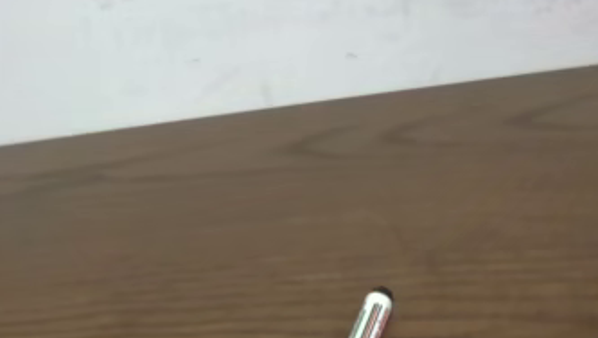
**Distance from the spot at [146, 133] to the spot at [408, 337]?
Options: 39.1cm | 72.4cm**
39.1cm

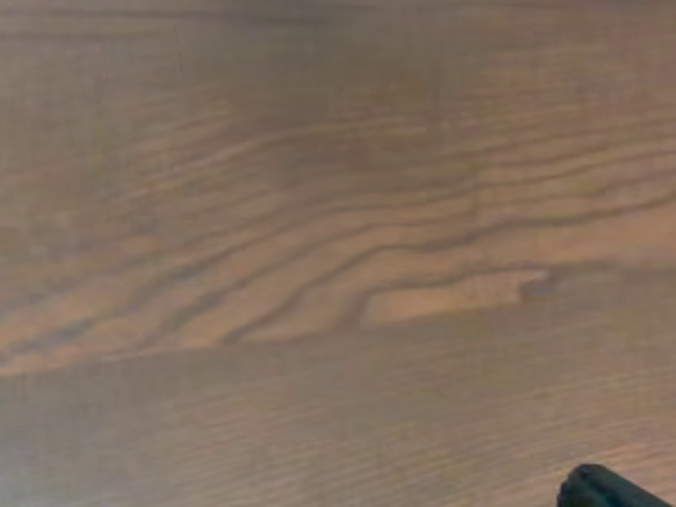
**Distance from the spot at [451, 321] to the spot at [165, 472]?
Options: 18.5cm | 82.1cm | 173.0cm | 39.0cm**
18.5cm

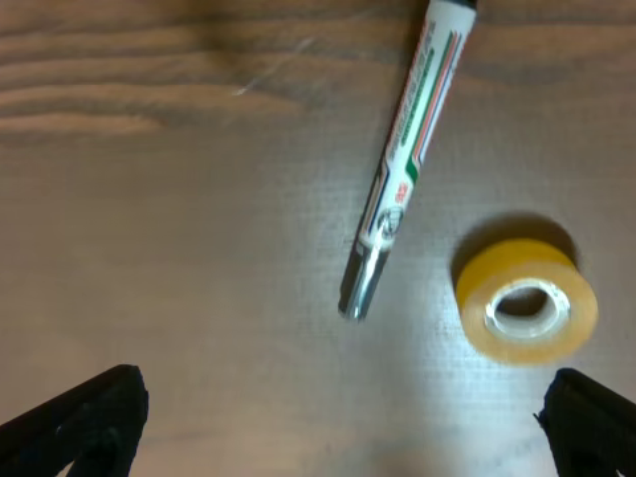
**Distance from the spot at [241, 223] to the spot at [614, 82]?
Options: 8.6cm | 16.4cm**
16.4cm

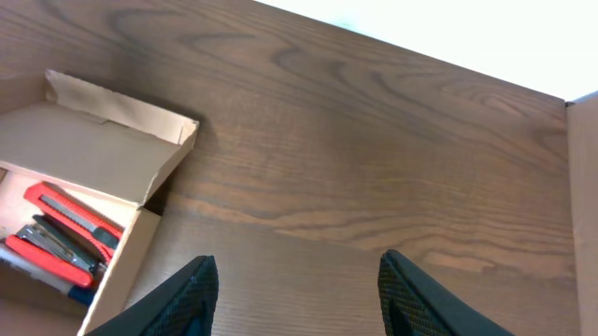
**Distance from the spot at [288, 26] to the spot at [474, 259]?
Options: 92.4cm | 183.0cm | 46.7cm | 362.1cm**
46.7cm

